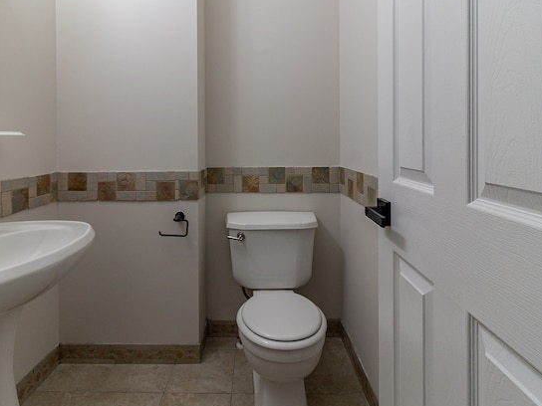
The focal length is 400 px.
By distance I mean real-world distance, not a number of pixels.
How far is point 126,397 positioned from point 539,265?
71.6 inches

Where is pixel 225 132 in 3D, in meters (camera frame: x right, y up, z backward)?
(-0.26, 0.40, -2.29)

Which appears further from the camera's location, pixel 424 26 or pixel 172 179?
pixel 172 179

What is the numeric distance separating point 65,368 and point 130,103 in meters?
1.38

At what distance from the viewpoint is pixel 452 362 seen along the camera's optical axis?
0.64 m

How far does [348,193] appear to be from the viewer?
6.93 ft

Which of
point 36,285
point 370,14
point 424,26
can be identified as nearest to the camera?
point 424,26

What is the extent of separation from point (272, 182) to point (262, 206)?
15 cm

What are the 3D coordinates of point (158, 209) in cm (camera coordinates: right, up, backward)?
(-58, -3, -204)

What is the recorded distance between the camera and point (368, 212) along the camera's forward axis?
998 millimetres

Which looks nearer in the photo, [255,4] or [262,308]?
[262,308]

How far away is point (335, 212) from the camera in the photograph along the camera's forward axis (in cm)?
234

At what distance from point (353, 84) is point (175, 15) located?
941 mm

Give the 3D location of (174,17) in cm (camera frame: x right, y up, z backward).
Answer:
(-48, 92, -198)

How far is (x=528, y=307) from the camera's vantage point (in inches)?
17.8

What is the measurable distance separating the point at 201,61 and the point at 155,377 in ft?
5.35

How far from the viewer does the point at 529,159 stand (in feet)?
1.51

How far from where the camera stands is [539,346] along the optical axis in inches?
17.2

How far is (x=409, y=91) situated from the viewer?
2.63 feet

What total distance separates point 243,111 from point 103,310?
1315mm

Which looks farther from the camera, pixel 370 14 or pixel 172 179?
pixel 172 179

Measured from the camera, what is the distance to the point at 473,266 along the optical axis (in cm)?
57

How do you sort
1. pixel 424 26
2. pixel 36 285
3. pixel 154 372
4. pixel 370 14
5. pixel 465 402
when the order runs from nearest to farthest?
pixel 465 402
pixel 424 26
pixel 36 285
pixel 370 14
pixel 154 372
